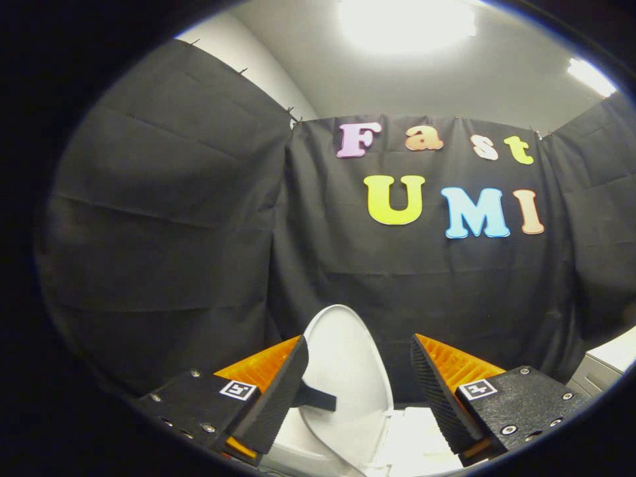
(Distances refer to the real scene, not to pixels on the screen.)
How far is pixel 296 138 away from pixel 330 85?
1.526 meters

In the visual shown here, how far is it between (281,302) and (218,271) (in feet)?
1.261

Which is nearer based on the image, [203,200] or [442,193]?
[203,200]

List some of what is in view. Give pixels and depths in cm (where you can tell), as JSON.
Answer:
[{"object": "short black strip", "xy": [318, 399]}, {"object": "black cloth wall", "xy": [200, 231], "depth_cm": 76.2}, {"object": "toilet bowl", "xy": [409, 431]}, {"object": "white toilet lid", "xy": [350, 380]}, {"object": "pale cabinet", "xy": [617, 360]}]

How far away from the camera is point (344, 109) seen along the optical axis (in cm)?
243.3

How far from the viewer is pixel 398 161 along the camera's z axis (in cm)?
112.0

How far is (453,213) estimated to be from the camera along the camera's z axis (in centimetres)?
93.4

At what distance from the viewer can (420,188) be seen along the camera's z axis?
1034 mm

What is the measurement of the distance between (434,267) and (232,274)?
909 mm

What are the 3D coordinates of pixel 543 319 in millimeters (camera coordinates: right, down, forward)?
(1204, 521, 611)

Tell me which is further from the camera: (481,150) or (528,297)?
(481,150)

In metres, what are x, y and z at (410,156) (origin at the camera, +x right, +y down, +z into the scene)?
(0.514, -0.567, 1.107)

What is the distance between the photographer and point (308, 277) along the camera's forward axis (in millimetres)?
1067

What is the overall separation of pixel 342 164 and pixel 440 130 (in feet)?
2.334

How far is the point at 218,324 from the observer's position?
745mm

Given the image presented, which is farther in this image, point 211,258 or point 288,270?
point 288,270

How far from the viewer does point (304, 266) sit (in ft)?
3.555

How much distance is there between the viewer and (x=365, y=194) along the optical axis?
111.9cm
